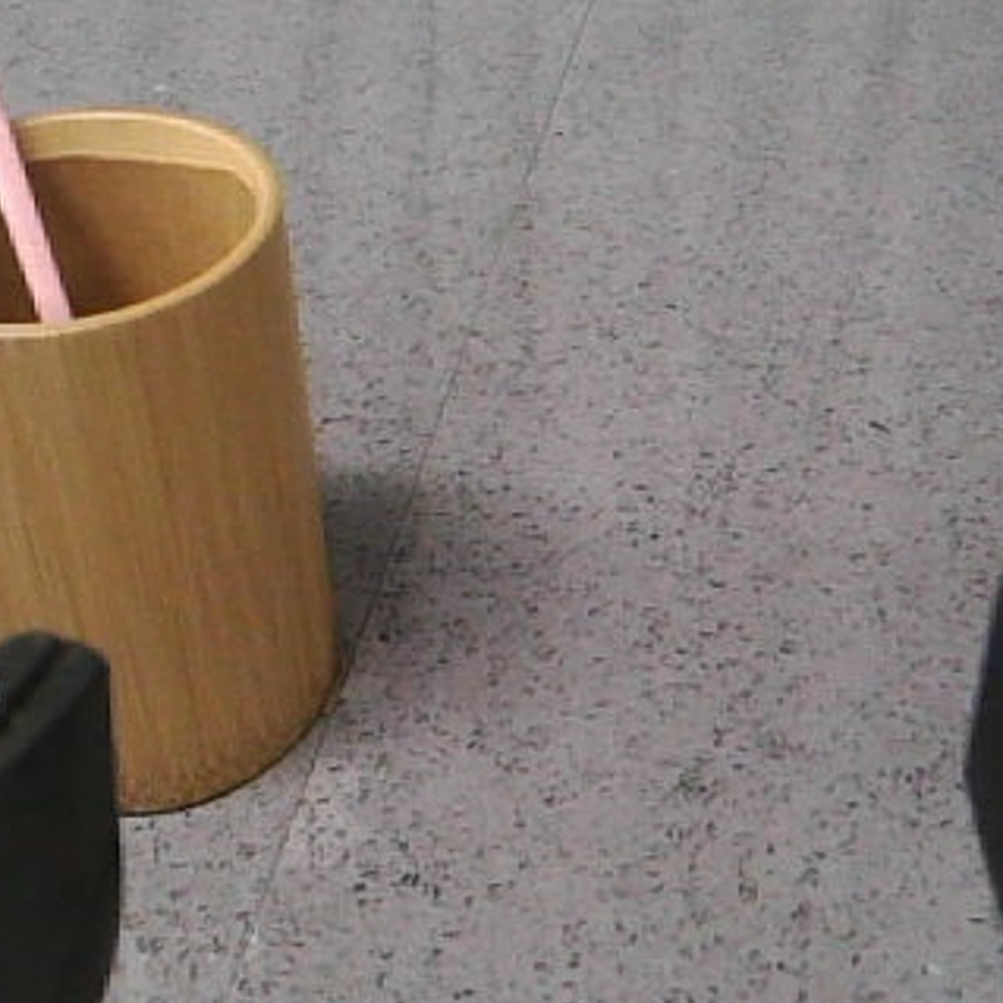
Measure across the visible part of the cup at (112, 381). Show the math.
Actual size: about 15.0 cm
Edge pixels: (24, 121), (247, 779)
Size in the image = sqrt((247 - 24)^2 + (779 - 121)^2) = 695 px
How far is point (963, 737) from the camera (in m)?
0.349
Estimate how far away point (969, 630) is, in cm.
37.5
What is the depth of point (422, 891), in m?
0.321
